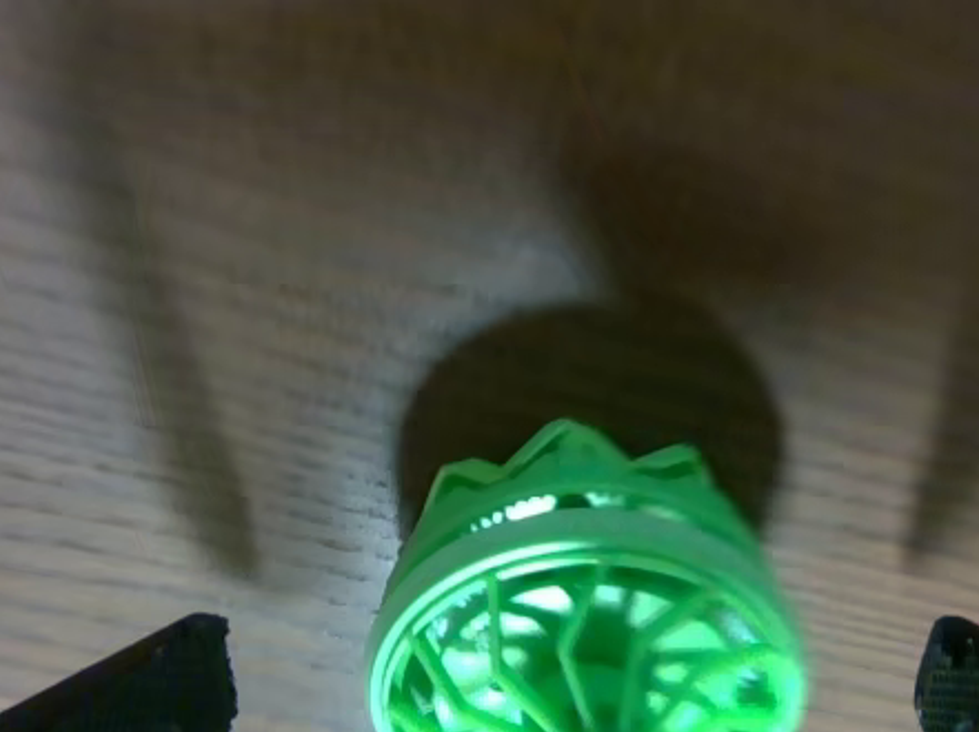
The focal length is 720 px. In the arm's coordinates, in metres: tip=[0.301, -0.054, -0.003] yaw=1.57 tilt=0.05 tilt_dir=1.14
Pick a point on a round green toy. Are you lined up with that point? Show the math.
Round green toy: at (587, 646)
Going straight down, the gripper lands at: (558, 655)
Gap right in the picture: about 0.002 m
Gap up in the picture: about 0.016 m
Picture right, in the arm's axes = (cos(yaw), sin(yaw)) = (cos(1.57), sin(1.57)) = (0.001, 1.000)
Picture up, in the arm's axes = (-sin(yaw), cos(yaw)) = (-1.000, 0.001)
Move = gap right * picture right + gap up * picture up = 0.002 * (0.001, 1.000) + 0.016 * (-1.000, 0.001) = (-0.016, 0.002) m
Goal = tip + move = (0.301, -0.054) + (-0.016, 0.002) = (0.285, -0.052) m
Distance to move = sqrt((-0.016)^2 + 0.002^2) = 0.016 m
Lined up (within 0.02 m)? 0.016 < 0.02, so yes
